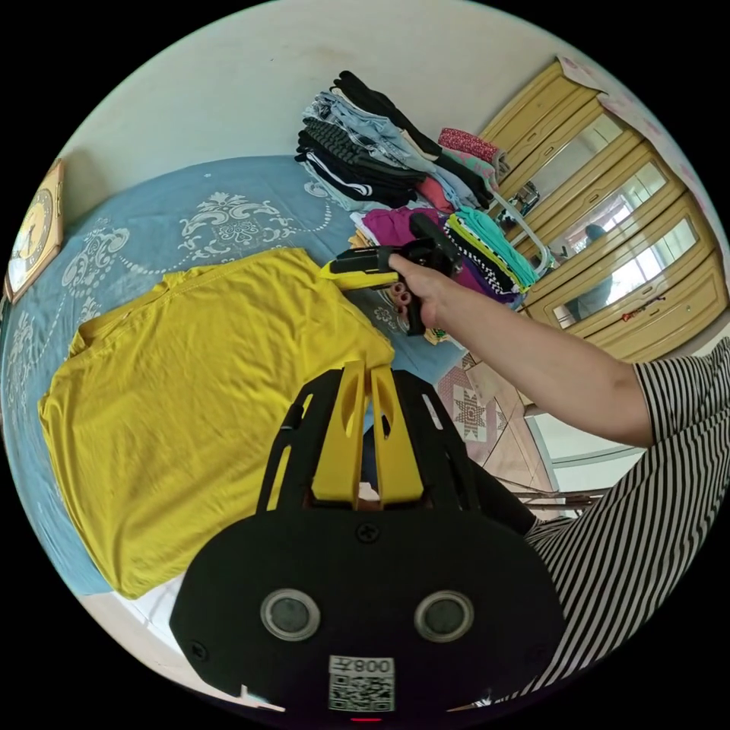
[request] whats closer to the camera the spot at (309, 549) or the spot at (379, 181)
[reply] Going with the spot at (309, 549).
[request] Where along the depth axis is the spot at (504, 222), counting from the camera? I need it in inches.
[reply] About 44.5in from the camera.
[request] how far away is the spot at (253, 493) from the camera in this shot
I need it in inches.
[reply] It's 9.2in away.
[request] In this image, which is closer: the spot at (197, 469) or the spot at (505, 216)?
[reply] The spot at (197, 469) is nearer.
